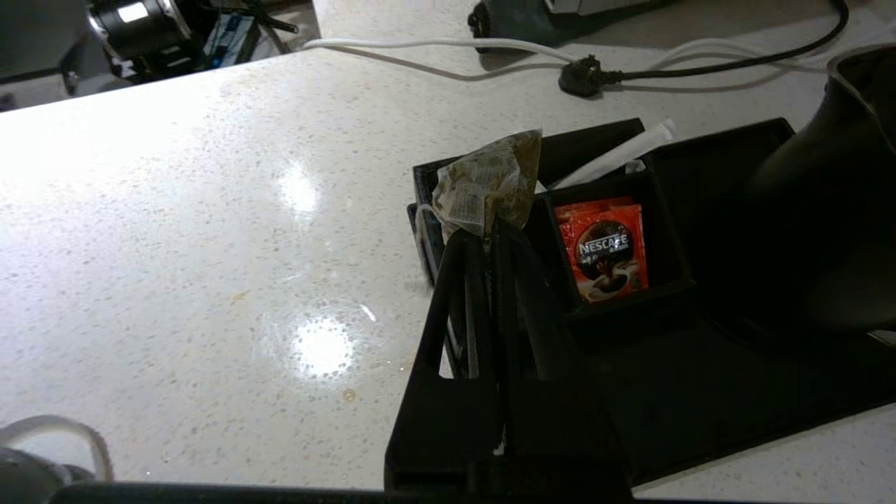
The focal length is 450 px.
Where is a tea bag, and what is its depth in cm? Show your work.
Location: (484, 191)
Endpoints: (438, 216), (537, 171)
Size in the image = sqrt((537 - 438)**2 + (216 - 171)**2) = 109 px
Actual size ~ 3.1 cm
Distance = focal length * actual size / size in the image = 450 * 3.1 / 109 = 12.8 cm
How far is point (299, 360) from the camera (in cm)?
33.2
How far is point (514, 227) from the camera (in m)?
0.12
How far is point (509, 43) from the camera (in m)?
0.41
